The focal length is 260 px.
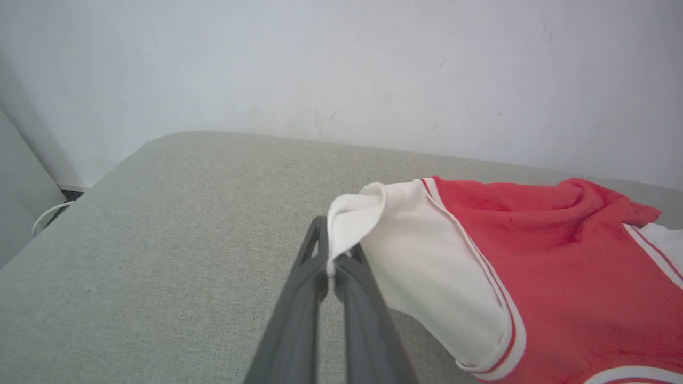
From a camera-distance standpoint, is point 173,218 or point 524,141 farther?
point 524,141

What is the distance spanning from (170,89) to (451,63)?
60.8 centimetres

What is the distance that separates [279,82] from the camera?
0.552 meters

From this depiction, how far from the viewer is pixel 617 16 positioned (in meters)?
0.422

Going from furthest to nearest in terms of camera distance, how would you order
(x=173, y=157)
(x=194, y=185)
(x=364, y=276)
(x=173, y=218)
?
1. (x=173, y=157)
2. (x=194, y=185)
3. (x=173, y=218)
4. (x=364, y=276)

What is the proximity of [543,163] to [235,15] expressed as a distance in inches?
29.61

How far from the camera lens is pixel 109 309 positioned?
8.50 inches

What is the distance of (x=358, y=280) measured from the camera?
0.075 metres

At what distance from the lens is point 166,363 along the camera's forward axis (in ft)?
0.626

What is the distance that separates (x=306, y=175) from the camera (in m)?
0.367

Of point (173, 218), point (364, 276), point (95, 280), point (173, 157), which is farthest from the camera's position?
point (173, 157)

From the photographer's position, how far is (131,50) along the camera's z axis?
52.8 centimetres

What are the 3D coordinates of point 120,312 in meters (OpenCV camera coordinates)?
(-0.188, 0.093, 0.214)

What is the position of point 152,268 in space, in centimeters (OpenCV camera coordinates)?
(-18.1, 6.2, 24.5)

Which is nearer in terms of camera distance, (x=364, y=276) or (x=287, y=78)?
(x=364, y=276)

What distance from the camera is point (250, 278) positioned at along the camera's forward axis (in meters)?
0.241

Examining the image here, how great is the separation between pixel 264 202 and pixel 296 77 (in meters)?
0.347

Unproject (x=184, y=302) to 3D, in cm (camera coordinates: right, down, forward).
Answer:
(-13.6, 8.6, 22.2)

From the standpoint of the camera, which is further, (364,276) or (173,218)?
(173,218)

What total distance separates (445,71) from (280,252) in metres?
0.481

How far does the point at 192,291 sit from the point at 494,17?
0.617m

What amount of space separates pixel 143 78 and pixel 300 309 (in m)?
0.731

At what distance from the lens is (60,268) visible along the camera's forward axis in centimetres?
24.6
